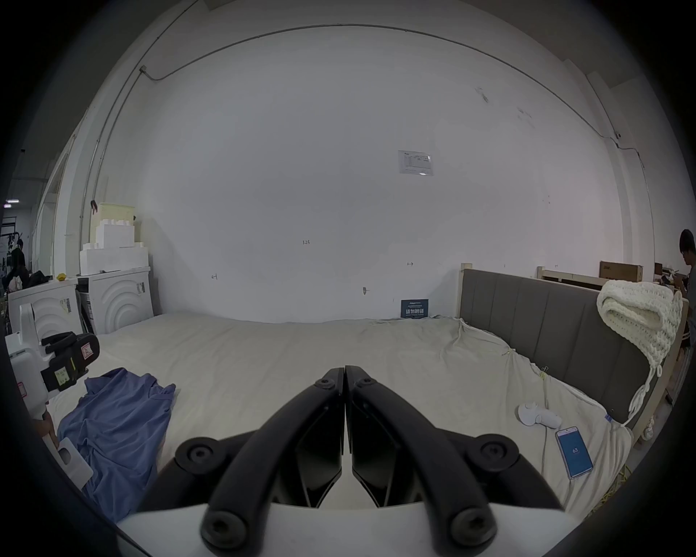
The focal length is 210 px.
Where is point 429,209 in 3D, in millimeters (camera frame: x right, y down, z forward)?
(493, -424, 1151)

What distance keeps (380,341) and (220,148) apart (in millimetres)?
1594

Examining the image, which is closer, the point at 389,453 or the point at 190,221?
the point at 389,453

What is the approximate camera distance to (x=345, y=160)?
3.642ft

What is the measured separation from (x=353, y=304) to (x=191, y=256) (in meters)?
1.17

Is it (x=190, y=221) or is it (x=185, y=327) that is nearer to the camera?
(x=185, y=327)

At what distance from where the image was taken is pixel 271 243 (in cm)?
116.5

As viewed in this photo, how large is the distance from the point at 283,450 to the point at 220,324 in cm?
122.9

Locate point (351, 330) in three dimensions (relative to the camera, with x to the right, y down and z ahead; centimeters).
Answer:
(1.5, 25.4, 100.6)

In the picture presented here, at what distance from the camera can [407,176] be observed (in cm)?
112.5

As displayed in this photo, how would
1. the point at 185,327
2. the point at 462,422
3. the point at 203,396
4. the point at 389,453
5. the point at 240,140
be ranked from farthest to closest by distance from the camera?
the point at 240,140 → the point at 185,327 → the point at 203,396 → the point at 462,422 → the point at 389,453

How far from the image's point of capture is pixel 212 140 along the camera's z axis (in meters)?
1.06

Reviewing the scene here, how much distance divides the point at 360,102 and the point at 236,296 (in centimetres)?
152.4

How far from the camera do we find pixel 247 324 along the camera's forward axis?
42.34 inches

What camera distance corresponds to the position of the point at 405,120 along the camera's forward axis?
107.0cm

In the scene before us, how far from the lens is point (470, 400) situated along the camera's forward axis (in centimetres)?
42.8

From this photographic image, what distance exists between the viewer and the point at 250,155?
1.09m

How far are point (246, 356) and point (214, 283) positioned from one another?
75.0 cm

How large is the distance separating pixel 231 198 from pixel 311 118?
2.426ft

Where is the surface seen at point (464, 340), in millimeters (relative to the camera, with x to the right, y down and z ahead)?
(497, 264, 770)

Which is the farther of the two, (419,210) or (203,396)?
(419,210)

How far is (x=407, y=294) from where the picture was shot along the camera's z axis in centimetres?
121.0

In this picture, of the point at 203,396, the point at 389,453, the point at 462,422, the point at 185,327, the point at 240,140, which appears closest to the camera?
the point at 389,453
